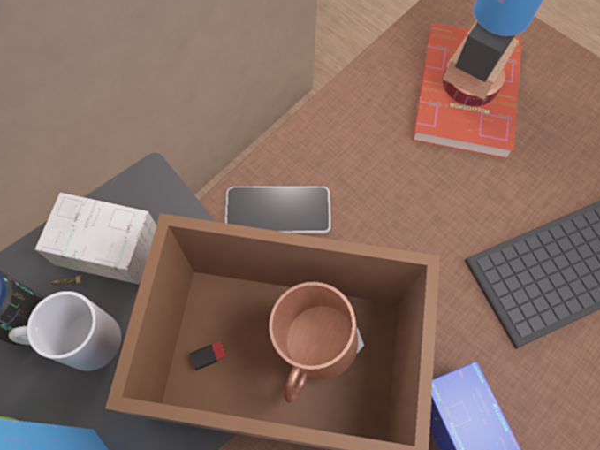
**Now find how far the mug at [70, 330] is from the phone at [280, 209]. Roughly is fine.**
about 32 cm

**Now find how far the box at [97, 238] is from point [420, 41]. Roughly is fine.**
about 59 cm

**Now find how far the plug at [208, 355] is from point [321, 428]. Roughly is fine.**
about 16 cm

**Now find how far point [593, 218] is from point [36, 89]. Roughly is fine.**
about 84 cm

